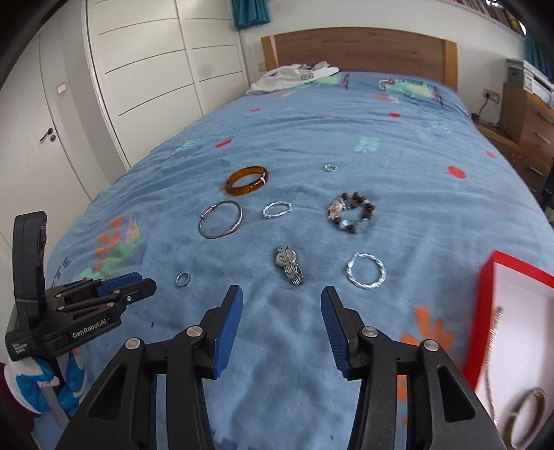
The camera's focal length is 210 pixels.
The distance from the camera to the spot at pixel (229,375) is 15.1 cm.
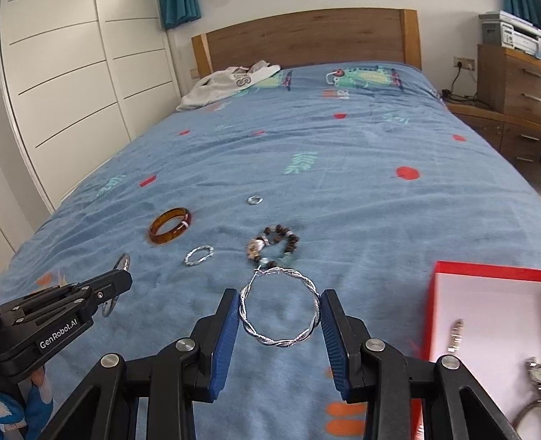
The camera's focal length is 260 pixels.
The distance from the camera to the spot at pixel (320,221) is 33.3 cm.
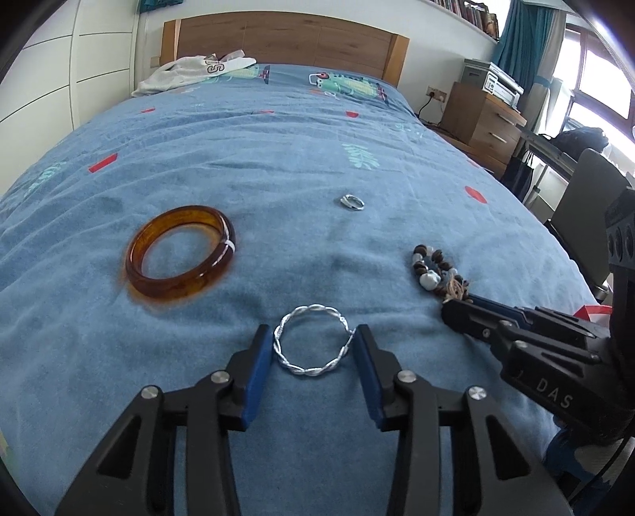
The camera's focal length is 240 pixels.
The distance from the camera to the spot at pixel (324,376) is 10.3 cm.
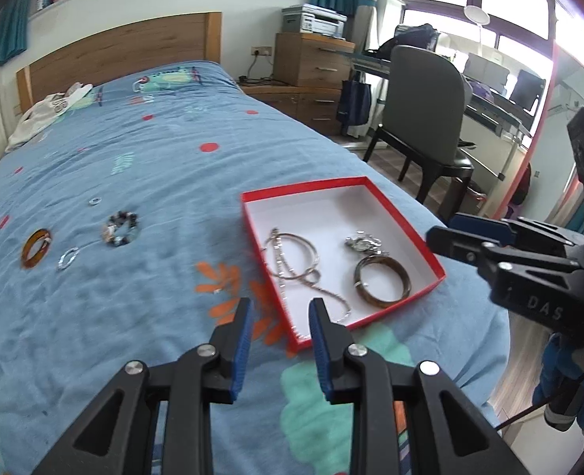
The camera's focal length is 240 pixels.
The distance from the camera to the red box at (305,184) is 34.1 cm.
